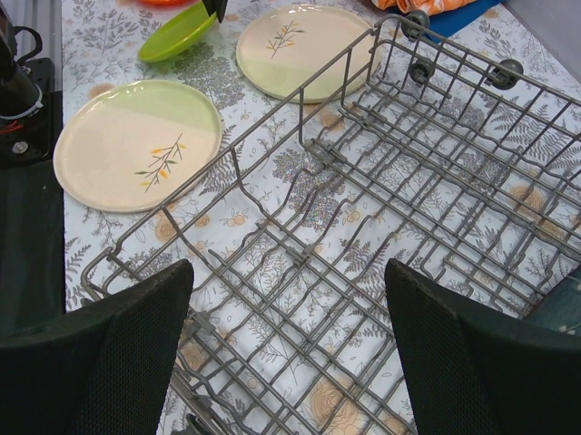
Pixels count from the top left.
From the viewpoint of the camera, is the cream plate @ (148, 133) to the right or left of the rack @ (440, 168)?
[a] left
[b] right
[a]
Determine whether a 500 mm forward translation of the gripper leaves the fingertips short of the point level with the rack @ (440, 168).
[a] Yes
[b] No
[b]
